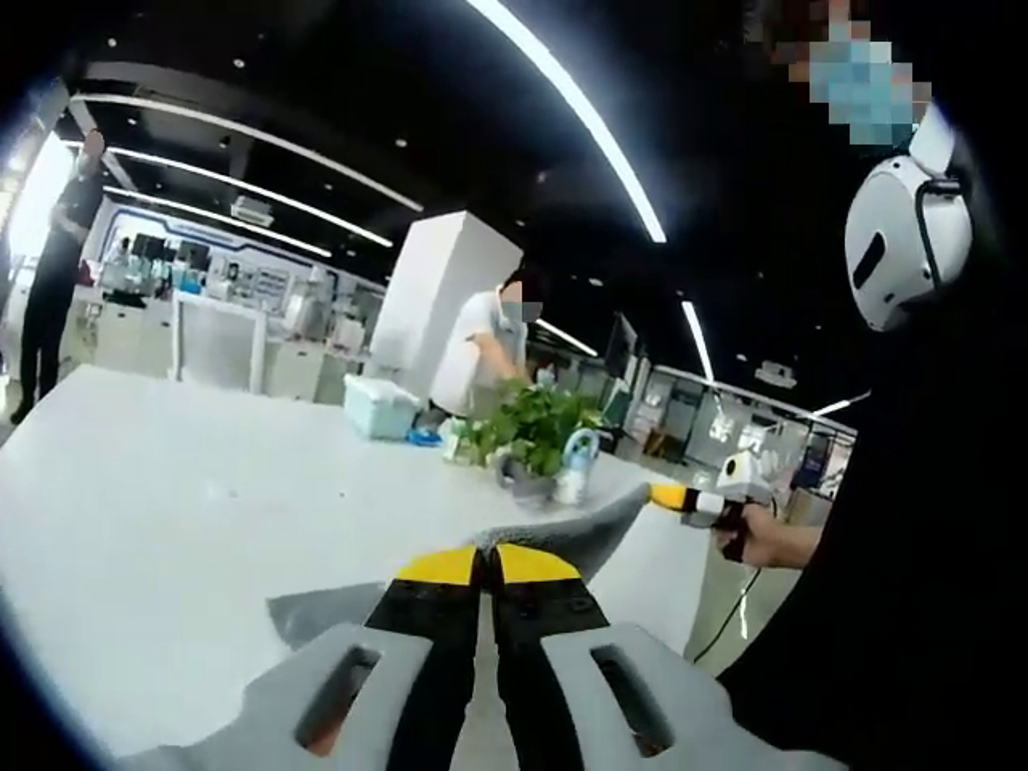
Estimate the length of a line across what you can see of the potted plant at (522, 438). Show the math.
Physical size ≈ 28.0 cm
Endpoints: (498, 475), (556, 390)
Size in the image = sqrt((556 - 498)^2 + (475 - 390)^2) = 103 px
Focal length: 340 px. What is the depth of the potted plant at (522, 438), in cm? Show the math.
Distance = focal length * physical size / size in the image = 340 * 28.0 / 103 = 92.4 cm
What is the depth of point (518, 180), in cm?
268.1
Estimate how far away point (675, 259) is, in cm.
298.5
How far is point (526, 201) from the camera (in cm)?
298.9
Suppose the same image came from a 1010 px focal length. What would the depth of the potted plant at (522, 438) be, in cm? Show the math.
Distance = focal length * physical size / size in the image = 1010 * 28.0 / 103 = 274.6 cm
